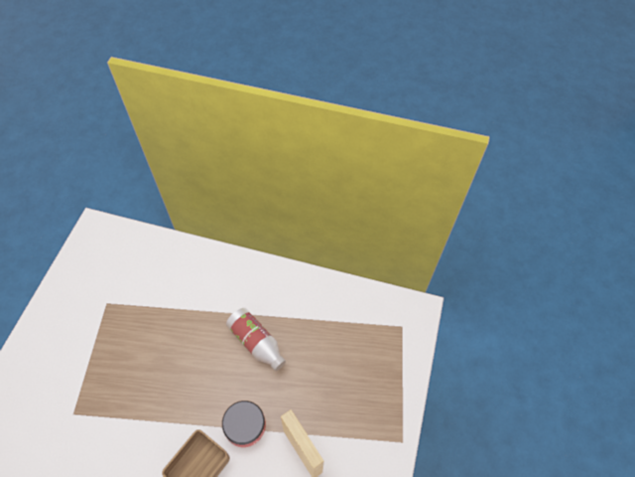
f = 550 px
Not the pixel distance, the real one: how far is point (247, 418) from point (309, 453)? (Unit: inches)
about 7 inches
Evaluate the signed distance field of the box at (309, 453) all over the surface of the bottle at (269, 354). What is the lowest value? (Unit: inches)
about 4 inches
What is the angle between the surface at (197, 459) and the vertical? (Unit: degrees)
about 90°
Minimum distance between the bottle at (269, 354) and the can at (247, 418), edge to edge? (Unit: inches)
about 3 inches
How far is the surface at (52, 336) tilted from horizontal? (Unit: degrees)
about 0°
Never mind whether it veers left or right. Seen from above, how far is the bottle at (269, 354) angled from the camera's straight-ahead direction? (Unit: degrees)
about 44°
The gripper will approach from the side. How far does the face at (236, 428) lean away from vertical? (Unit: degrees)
about 90°
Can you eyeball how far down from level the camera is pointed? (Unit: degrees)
about 59°
